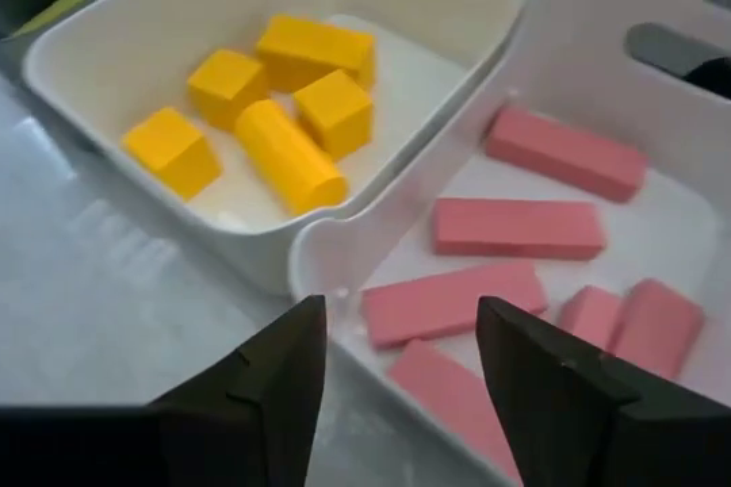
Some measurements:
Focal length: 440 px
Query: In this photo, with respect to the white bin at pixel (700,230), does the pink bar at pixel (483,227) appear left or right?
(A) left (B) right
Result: (A)
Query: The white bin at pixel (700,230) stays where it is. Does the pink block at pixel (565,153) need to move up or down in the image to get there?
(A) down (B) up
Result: (A)
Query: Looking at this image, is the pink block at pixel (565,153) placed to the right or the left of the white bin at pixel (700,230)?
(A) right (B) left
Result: (B)
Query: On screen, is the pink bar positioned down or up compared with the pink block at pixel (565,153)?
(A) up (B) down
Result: (B)
